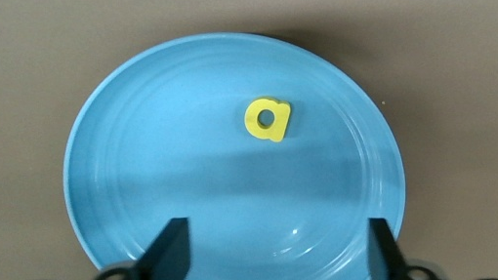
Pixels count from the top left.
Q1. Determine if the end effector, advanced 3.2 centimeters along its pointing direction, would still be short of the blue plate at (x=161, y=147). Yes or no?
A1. yes

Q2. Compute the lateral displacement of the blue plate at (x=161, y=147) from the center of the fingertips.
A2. Just about 3.0 inches to the left.

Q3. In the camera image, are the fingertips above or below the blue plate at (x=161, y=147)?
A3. The fingertips appear below the blue plate at (x=161, y=147) in the camera image.

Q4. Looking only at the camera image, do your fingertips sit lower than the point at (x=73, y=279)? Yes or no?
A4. No.

